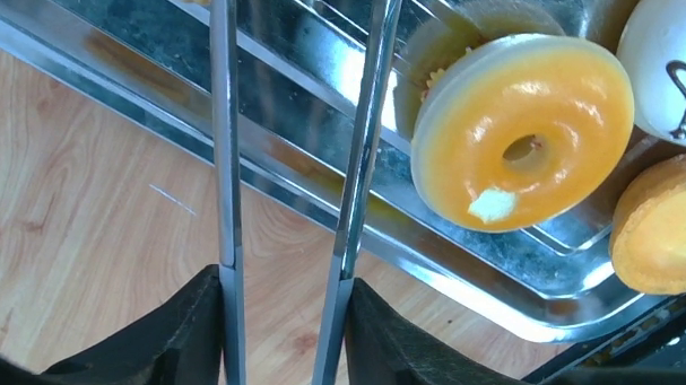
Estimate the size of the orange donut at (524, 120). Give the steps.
Real size ≈ 6.7 cm
Edges: (415, 133), (630, 133)
Size in the image = 630 − 415 = 215 px
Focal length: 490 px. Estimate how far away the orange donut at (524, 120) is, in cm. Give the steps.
Distance = focal length × real size / size in the image = 490 × 6.7 / 215 = 15.3 cm
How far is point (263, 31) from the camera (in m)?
0.16
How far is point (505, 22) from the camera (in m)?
0.16
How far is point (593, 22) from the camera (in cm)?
15.9
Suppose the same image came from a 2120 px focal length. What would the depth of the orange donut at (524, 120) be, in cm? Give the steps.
Distance = focal length × real size / size in the image = 2120 × 6.7 / 215 = 66.1 cm
